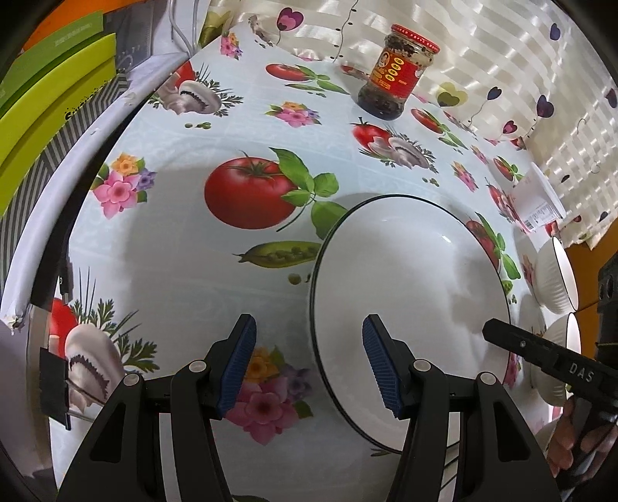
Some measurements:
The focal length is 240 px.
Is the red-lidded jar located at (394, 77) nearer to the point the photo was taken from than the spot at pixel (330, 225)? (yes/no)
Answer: no
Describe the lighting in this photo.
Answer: The scene is fairly evenly lit, with soft shadows and some glare on the shiny surfaces.
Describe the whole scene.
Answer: A table covered with a vegetable-and-flower print cloth holds a large white dish with a dark rim, a jar with a red lid and label, and several white containers along the right side. Black gripper fingers with blue pads reach in from the bottom, and part of a hand is visible beside a black device at the lower right. A pale curtain with heart shapes hangs at the top right, and green and yellow items sit at the upper left.
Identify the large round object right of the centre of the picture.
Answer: It is a white plate or shallow dish with a dark rim.
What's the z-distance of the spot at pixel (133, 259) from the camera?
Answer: about 0.120 m
